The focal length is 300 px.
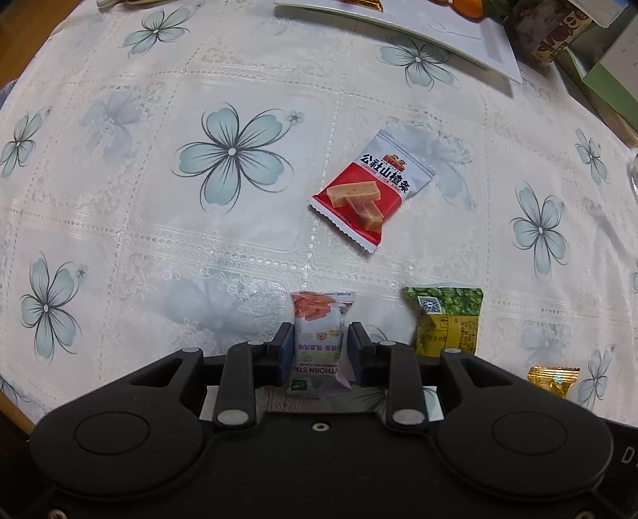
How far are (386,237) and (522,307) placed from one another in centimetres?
12.5

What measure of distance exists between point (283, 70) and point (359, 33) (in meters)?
0.087

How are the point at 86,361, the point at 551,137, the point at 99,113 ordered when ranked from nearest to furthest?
the point at 86,361 → the point at 99,113 → the point at 551,137

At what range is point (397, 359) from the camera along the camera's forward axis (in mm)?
93

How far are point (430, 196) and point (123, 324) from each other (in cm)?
22.2

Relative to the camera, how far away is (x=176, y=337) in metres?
0.160

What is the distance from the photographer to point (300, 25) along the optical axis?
0.204 m

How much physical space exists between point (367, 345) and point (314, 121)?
153mm

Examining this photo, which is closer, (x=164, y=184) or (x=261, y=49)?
(x=164, y=184)

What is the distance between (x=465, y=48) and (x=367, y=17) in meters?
0.096

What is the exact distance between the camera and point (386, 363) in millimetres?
104

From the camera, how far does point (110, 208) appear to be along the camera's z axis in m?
0.165

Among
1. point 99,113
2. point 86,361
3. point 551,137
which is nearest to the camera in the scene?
point 86,361

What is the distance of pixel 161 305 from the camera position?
6.36 inches

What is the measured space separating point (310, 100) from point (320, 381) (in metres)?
0.186

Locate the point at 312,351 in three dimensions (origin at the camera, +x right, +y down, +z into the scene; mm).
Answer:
(-5, 47, 149)

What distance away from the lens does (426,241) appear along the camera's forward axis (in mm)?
187

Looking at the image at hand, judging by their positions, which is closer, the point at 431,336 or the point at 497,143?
the point at 431,336

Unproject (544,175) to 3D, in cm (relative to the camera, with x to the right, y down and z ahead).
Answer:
(20.9, -8.0, 21.3)

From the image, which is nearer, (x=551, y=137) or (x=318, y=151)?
(x=318, y=151)

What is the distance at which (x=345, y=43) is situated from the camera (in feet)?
0.673

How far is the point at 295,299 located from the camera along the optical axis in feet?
0.551

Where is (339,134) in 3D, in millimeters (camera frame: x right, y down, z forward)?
(12, -86, 191)
